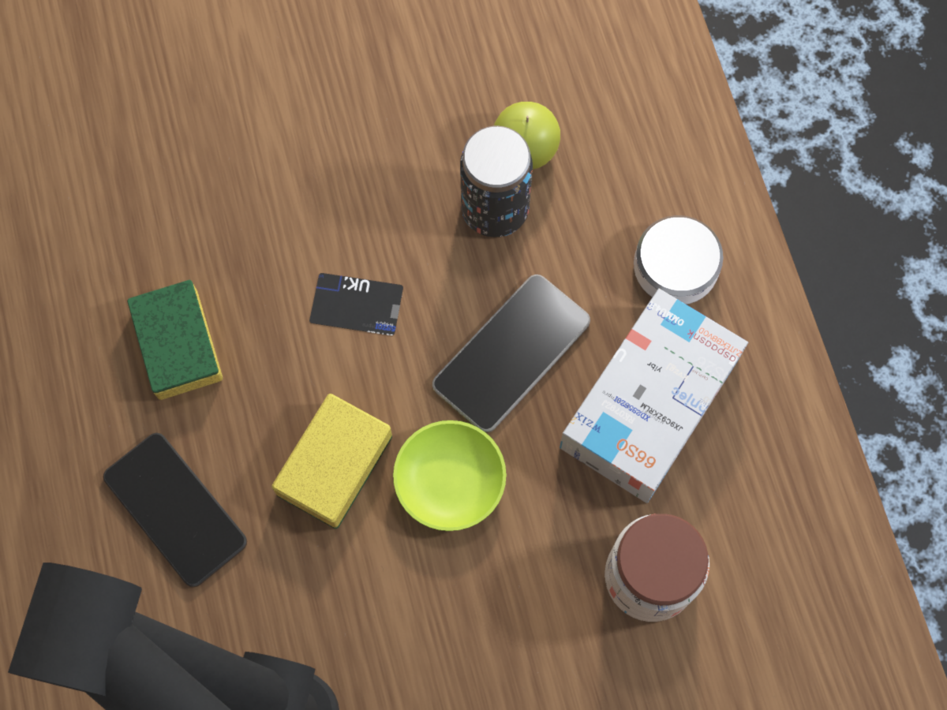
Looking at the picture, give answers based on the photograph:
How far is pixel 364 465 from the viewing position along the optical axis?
133.7 cm

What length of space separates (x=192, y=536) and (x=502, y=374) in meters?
0.332

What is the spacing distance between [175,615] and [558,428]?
0.401 m

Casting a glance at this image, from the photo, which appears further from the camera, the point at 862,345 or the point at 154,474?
the point at 862,345

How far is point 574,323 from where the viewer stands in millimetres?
1408

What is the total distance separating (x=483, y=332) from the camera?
1405 mm

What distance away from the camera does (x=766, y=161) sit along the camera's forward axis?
7.559ft

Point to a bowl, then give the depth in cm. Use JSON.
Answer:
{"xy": [450, 475], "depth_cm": 136.6}

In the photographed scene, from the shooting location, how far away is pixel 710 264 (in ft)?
4.585

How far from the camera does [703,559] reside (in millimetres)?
1243

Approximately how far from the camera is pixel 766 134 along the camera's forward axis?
231.9 centimetres

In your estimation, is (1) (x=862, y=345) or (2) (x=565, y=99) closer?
(2) (x=565, y=99)

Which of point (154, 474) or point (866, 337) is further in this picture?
point (866, 337)

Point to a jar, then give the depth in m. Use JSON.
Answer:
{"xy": [656, 567], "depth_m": 1.241}

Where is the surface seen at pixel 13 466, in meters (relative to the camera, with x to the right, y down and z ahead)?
(-0.442, 0.107, 1.374)

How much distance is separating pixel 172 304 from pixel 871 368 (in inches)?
47.73

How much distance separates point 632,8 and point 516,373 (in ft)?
1.407

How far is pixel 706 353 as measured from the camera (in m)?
1.346

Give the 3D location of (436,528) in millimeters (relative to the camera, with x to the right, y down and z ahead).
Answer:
(-34, 162, 1332)
